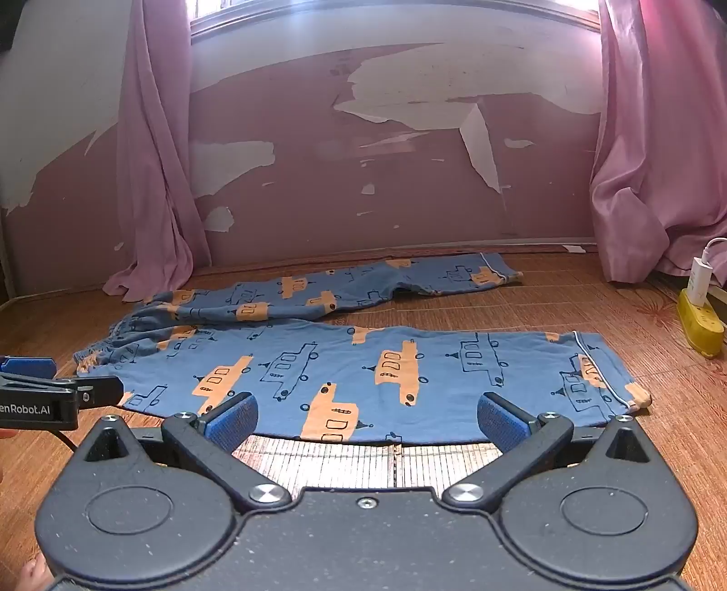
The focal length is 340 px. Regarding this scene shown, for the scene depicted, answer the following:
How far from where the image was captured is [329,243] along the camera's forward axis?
0.707 meters

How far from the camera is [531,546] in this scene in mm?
40

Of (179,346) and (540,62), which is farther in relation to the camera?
(540,62)

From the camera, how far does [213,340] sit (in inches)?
15.22

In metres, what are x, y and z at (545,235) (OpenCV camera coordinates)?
(0.391, -0.174, 0.667)

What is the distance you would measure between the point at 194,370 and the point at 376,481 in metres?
0.234

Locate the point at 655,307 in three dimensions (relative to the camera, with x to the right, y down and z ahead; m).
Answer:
(0.428, -0.010, 0.374)

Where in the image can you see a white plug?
(698, 280)

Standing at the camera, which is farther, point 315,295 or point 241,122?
point 241,122

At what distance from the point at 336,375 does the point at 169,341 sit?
0.242 m

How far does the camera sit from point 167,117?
1.777 ft

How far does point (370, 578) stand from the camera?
37mm

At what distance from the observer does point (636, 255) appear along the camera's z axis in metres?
0.429

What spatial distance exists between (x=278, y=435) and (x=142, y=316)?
0.336 m

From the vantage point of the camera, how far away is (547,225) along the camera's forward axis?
65.8cm

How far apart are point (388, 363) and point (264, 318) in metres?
0.182

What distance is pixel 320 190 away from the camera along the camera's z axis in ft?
2.184

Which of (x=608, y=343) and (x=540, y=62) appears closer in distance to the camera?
(x=608, y=343)
